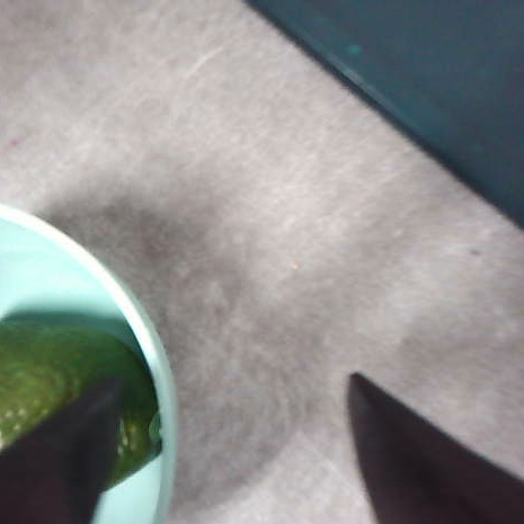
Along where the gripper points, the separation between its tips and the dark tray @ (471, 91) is 6.4 centimeters.
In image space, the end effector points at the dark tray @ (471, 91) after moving up.
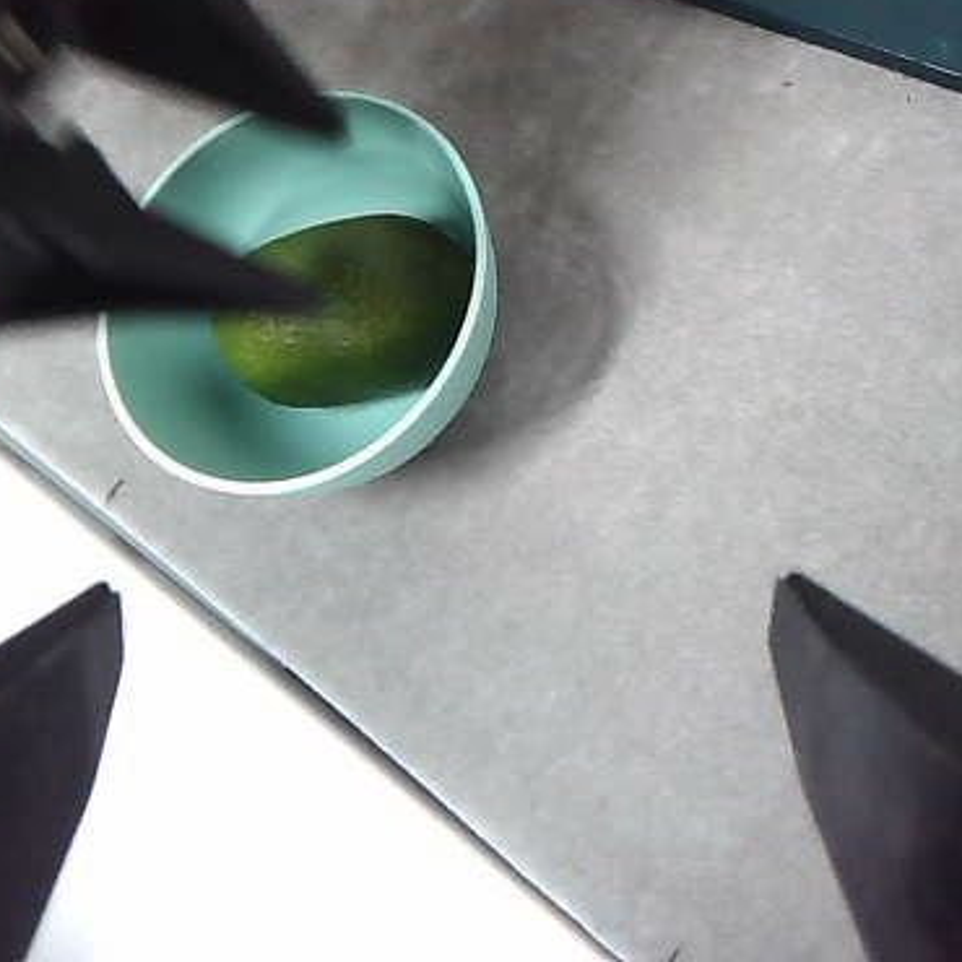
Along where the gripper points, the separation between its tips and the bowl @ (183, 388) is 21.6 centimeters.
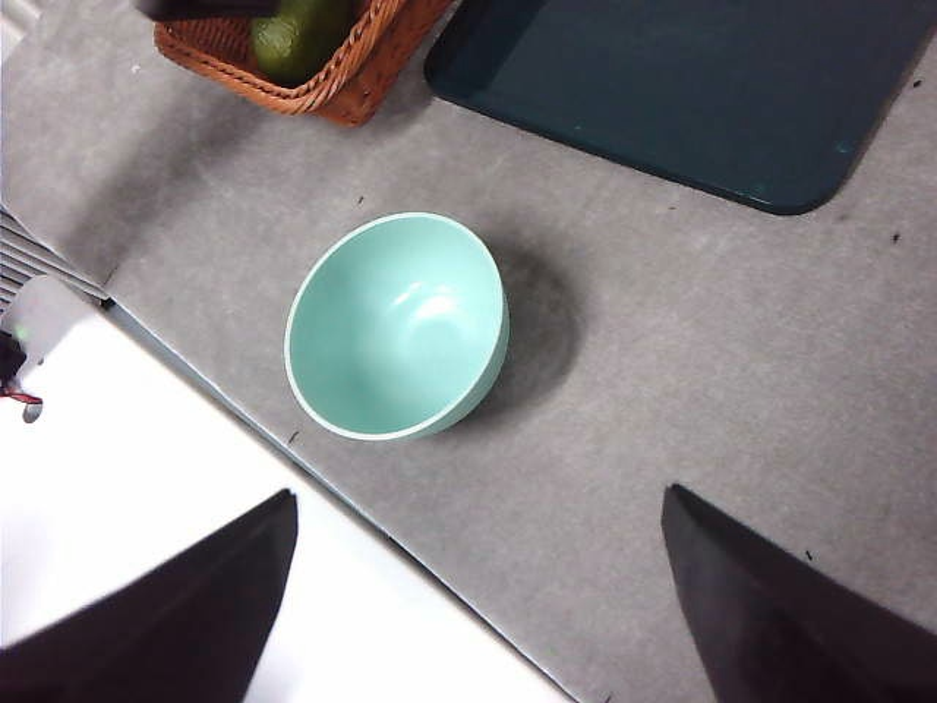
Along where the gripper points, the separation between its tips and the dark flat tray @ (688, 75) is 29.3 centimeters.
